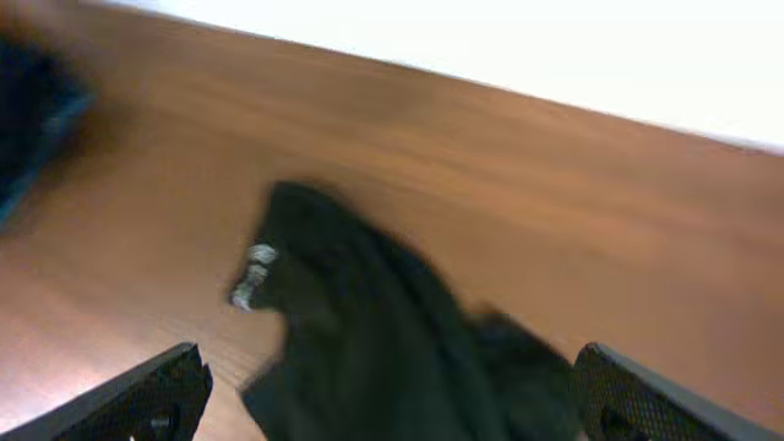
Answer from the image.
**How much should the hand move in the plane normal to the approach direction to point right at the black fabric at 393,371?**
You'd move 4 mm right and 216 mm down.

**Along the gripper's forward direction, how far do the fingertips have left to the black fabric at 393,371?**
Around 210 mm to go.

